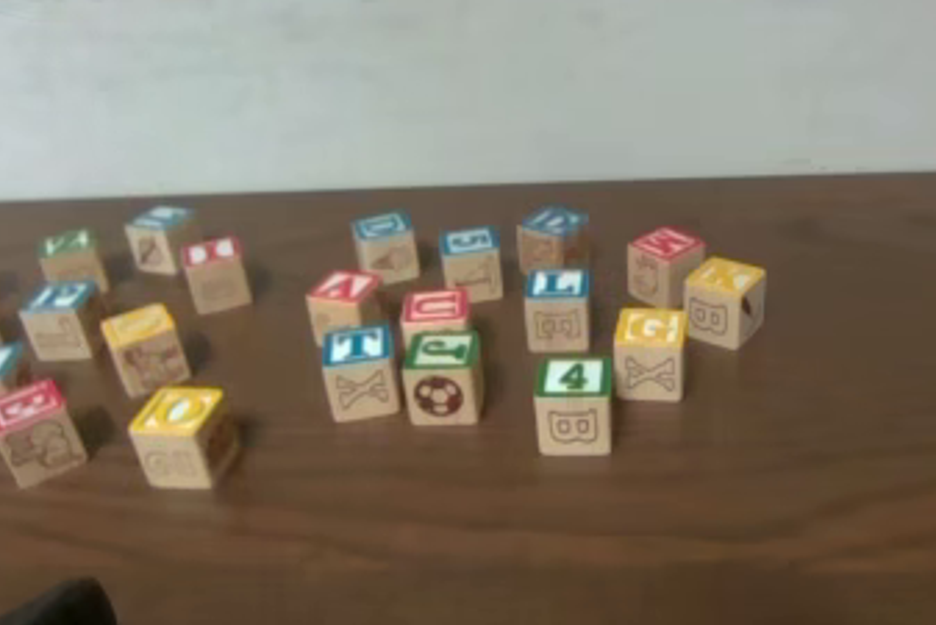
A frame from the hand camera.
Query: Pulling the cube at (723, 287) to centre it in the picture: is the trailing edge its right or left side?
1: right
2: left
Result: 1
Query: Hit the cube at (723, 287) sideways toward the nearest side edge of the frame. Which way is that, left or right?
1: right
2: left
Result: 1
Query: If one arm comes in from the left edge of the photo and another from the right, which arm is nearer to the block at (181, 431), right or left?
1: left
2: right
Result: 1
